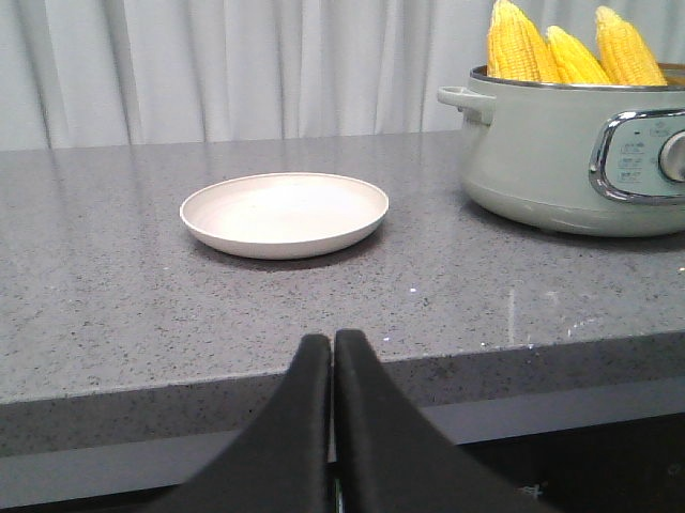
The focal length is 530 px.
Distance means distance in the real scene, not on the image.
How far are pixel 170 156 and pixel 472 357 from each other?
606 millimetres

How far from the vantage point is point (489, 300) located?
38.8cm

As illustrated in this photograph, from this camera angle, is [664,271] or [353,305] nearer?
[353,305]

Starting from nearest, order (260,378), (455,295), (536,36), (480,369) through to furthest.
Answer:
(260,378) < (480,369) < (455,295) < (536,36)

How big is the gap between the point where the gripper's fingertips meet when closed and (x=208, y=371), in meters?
0.216

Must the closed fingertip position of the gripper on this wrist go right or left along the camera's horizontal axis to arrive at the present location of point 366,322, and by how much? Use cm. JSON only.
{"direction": "right", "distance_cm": 2.4}

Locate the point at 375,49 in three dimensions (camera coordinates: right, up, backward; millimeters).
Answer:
(73, 310, -883)

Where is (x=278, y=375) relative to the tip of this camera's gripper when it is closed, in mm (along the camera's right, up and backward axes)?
(-31, -53, -196)

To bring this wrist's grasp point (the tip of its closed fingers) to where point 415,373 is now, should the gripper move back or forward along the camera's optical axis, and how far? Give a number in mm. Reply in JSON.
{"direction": "forward", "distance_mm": 210}

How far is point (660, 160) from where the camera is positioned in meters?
0.413

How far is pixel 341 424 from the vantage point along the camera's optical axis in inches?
3.90

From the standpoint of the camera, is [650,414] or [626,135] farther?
[626,135]

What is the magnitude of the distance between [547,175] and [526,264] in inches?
3.09

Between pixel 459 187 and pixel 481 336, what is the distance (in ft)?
1.056

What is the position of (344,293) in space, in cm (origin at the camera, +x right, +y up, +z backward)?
(1.0, -4.4, -39.9)

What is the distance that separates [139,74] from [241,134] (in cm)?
18.1

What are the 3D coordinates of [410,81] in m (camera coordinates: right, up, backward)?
(0.136, 0.264, -0.909)

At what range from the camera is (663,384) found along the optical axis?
1.226ft

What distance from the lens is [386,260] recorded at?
1.487 ft

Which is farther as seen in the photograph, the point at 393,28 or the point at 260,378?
the point at 393,28

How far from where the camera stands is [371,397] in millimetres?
88

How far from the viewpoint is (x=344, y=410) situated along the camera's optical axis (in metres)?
0.095

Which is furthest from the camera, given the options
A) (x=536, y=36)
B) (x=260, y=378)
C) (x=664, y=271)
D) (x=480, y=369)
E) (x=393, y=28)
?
(x=393, y=28)

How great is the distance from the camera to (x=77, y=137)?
864 millimetres

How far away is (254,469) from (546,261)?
1.383ft

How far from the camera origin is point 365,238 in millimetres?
495

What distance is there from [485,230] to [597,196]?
10.5cm
